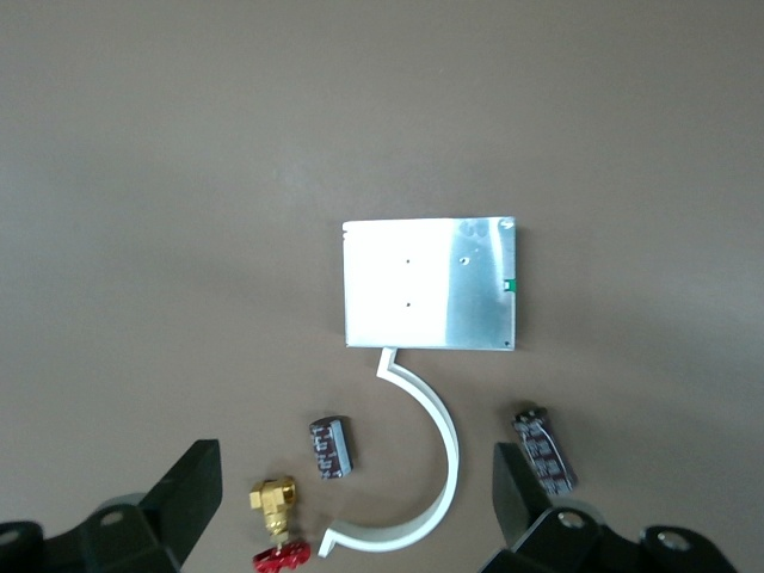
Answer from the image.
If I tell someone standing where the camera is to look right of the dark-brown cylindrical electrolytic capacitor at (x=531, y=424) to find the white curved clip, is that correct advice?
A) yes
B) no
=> B
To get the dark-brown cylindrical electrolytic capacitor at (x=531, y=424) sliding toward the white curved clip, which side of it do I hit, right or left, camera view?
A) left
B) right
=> B
